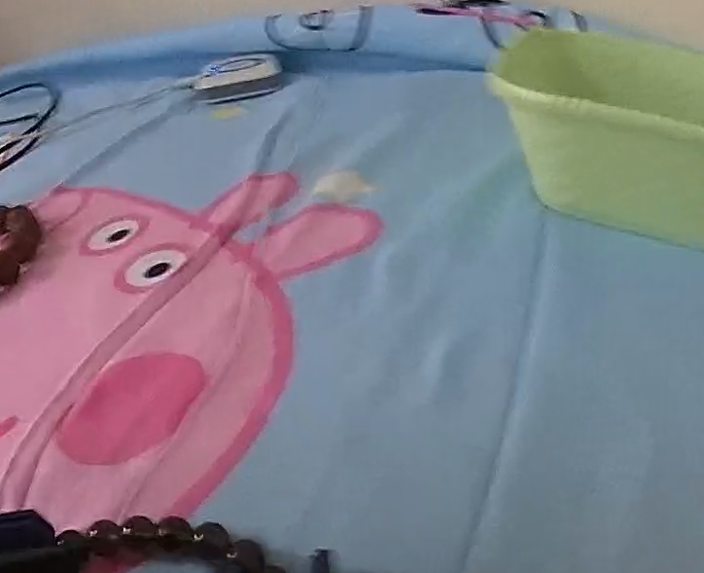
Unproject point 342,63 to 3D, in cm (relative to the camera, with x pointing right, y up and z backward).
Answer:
(-0.2, 16.8, -42.6)

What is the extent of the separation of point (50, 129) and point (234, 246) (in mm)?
296

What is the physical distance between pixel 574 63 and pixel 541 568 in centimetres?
30.0

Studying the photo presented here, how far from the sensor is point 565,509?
0.421 ft

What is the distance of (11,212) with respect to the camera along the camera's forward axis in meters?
0.277

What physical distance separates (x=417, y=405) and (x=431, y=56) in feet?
1.038

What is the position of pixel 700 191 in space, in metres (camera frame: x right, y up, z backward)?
(0.130, 0.043, -0.196)

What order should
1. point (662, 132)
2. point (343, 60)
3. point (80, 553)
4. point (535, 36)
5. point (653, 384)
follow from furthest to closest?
point (343, 60) → point (535, 36) → point (662, 132) → point (653, 384) → point (80, 553)

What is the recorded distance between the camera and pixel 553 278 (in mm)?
201

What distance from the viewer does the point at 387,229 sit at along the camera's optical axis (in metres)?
0.234

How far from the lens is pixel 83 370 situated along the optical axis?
0.605 ft

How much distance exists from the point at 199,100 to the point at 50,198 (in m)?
0.144

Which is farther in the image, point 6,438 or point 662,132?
point 662,132

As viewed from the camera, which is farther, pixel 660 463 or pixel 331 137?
pixel 331 137

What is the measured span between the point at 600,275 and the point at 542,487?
96mm

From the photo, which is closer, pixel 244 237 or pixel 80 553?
pixel 80 553

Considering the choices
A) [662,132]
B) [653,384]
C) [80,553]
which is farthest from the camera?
[662,132]

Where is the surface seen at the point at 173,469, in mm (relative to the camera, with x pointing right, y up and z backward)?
(-47, -48, -147)

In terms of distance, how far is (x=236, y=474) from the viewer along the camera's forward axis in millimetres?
145

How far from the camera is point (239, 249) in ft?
0.764

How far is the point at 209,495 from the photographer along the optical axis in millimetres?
140

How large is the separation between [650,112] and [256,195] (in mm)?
237

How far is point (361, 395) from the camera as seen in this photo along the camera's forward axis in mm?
164
